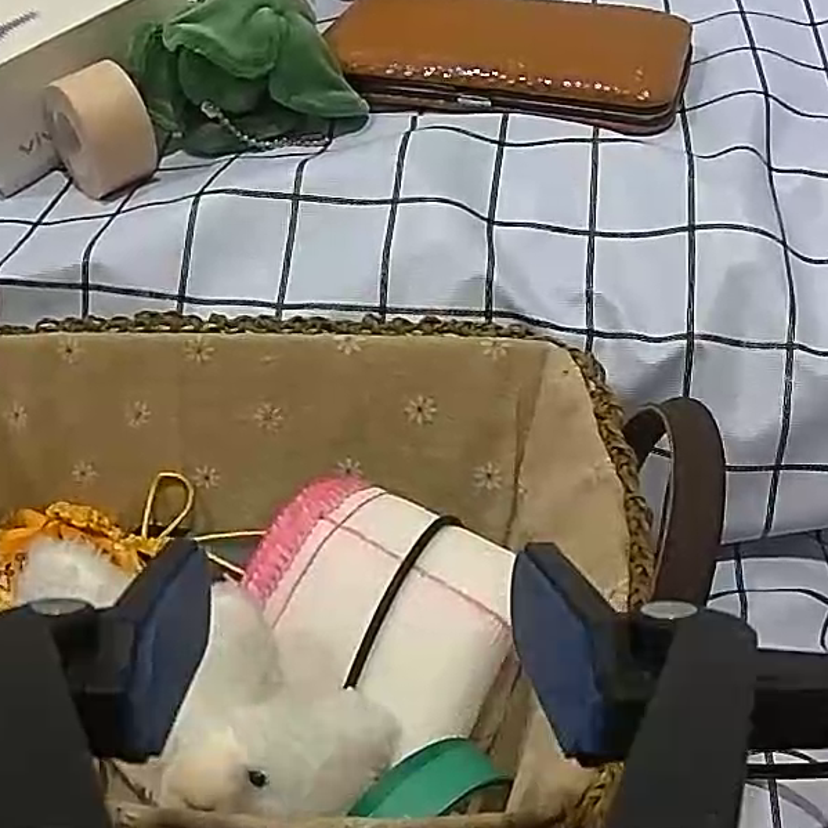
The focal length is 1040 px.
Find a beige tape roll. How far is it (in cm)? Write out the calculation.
Location: (100, 129)
Edge pixels: (76, 72), (125, 189)
Apparent span = √((125 - 76)² + (189 - 72)²) = 127 px
Real span ≈ 4.7 cm
Depth = focal length × real span / apparent span = 1040 × 4.7 / 127 = 38.5 cm
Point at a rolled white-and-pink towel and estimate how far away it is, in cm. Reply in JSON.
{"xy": [418, 604], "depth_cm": 25.6}
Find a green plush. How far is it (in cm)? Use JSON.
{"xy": [246, 50], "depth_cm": 37.1}
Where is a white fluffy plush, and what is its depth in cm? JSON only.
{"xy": [279, 729], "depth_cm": 22.2}
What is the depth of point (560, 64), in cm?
38.5
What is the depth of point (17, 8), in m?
0.399
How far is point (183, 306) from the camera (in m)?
0.343
